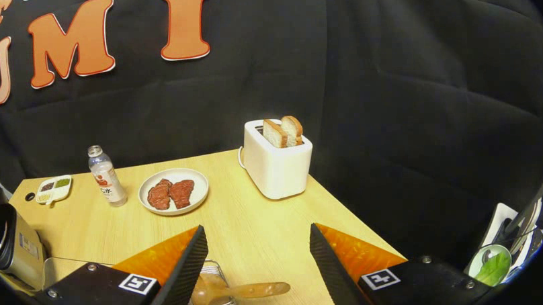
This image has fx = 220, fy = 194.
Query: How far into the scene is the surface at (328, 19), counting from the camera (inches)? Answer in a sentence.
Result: The surface at (328, 19) lies at roughly 27.8 inches from the camera.
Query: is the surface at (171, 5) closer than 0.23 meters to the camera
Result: no
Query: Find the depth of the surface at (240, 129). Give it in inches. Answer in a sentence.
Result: The distance between the lens and the surface at (240, 129) is 32.7 inches.
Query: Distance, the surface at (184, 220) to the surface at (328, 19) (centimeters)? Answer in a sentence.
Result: Between the surface at (184, 220) and the surface at (328, 19), the distance is 94.5 centimeters.
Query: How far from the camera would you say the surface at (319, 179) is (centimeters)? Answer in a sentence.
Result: The surface at (319, 179) sits 106.1 centimeters from the camera.
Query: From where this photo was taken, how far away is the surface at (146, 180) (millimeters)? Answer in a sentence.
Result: The surface at (146, 180) sits 568 millimeters from the camera.
